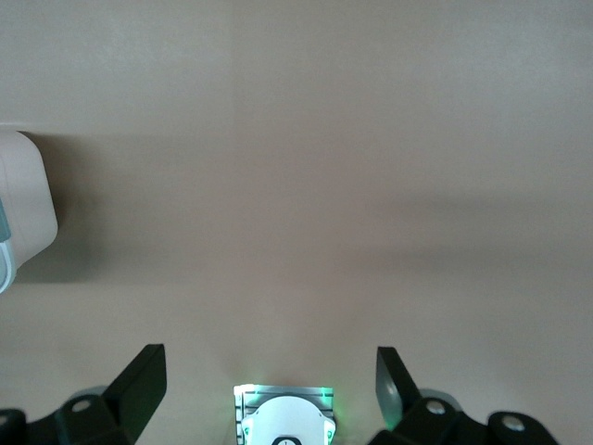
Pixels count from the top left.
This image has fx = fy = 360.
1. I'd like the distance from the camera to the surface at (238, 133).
I'd say 55.0 centimeters.
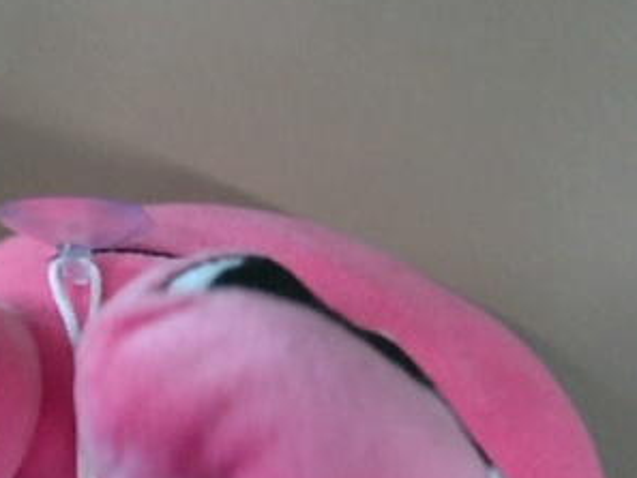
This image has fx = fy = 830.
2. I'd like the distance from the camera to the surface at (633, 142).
I'd say 24.1 centimeters.
